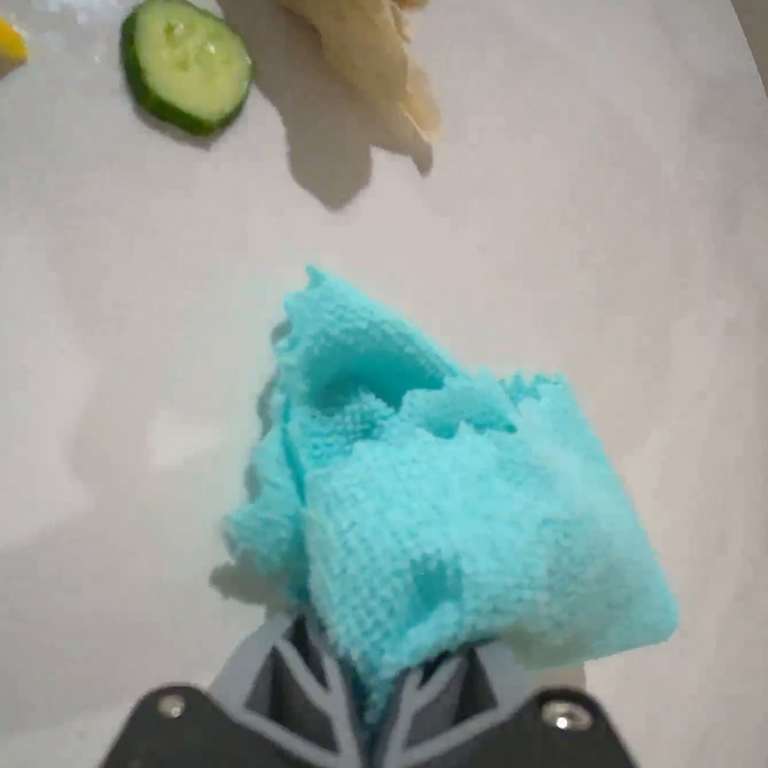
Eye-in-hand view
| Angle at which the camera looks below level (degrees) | 49° |
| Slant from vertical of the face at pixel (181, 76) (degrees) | 85° |
